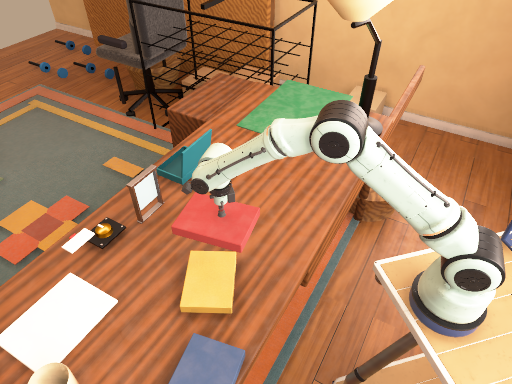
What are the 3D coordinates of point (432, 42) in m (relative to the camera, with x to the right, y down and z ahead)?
(1.364, -1.155, 3.013)

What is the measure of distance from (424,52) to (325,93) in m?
1.354

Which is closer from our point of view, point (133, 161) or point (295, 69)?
point (133, 161)

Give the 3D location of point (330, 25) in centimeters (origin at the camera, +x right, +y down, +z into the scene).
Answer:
(63.6, -142.2, 333.0)

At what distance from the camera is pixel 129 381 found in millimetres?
1056

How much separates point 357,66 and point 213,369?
302.3 cm

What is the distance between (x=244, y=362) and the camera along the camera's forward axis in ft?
3.596

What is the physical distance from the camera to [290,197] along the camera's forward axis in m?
1.606

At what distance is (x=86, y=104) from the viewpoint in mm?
3589

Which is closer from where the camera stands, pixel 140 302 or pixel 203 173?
pixel 203 173

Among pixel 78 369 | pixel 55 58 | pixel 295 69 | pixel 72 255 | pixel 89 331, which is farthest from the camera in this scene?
pixel 55 58

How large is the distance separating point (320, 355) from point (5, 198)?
228.4 centimetres

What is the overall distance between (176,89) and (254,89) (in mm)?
1619

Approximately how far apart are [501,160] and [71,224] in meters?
3.164

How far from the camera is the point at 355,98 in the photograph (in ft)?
10.884

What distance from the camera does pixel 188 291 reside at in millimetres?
1227

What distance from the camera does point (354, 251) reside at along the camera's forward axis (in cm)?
235.7

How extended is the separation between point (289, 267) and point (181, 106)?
130.2 centimetres

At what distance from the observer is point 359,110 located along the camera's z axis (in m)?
0.756

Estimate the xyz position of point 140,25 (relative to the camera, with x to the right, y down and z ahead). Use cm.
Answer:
(-84.7, -122.0, 285.9)

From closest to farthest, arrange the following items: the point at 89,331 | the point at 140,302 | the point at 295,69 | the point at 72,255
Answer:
the point at 89,331, the point at 140,302, the point at 72,255, the point at 295,69

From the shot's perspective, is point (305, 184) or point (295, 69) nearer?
point (305, 184)

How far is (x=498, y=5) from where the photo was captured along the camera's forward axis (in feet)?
8.775
